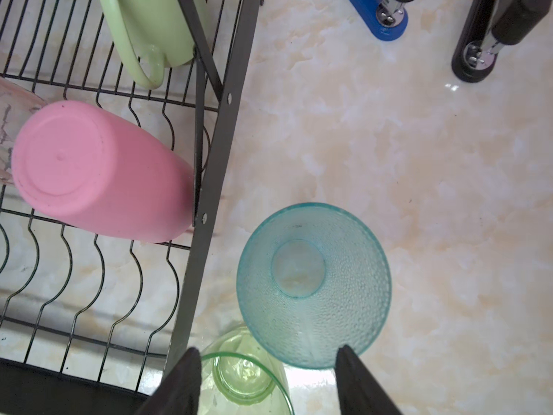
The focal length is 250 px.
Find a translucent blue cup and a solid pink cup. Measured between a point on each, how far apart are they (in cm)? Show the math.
Translucent blue cup: pixel (313, 277), depth ~ 12.6 cm
Solid pink cup: pixel (95, 173), depth ~ 12.3 cm
Gap across the image ~ 12.0 cm
Depth gap = 12.6 - 12.3 = 0.3 cm
Straight-line distance = sqrt(gap across the image**2 + depth gap**2) = sqrt(12.0**2 + 0.3**2) = 12.0 cm
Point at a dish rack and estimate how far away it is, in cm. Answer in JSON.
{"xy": [19, 259], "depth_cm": 25.3}
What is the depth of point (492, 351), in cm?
22.1
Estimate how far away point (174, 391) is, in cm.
7.1
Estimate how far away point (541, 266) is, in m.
0.226
